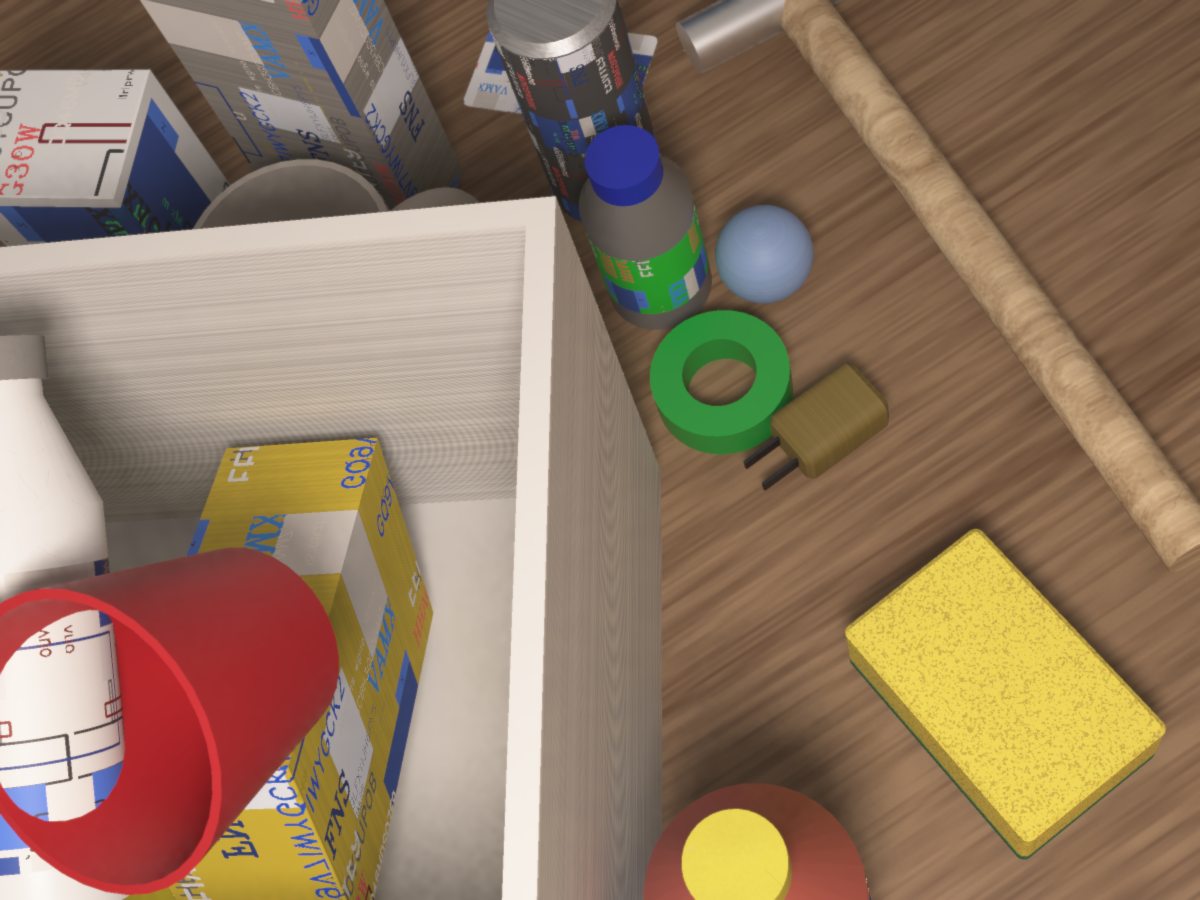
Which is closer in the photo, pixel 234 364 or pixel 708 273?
pixel 234 364

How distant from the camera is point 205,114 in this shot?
33.33 inches

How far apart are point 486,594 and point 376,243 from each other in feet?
0.717

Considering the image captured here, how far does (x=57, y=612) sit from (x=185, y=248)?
5.00 inches

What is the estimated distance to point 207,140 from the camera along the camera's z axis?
2.754 ft

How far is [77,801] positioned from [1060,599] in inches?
15.01

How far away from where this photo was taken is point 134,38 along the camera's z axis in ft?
2.875

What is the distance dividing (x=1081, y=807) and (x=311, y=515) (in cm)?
30.2

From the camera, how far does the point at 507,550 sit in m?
0.715

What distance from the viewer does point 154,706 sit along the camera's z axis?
1.736 feet

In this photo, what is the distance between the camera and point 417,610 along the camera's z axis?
2.248 feet

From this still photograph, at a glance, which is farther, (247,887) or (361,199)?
(361,199)

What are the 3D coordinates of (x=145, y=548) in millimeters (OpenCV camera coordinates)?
(-203, 44, 748)

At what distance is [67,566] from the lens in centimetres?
49.4

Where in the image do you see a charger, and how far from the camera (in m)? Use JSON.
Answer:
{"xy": [825, 424], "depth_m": 0.689}

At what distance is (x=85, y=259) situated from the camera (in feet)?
1.792

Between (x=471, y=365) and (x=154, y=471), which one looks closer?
(x=471, y=365)

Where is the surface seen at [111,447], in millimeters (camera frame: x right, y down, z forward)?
(-199, -1, 680)
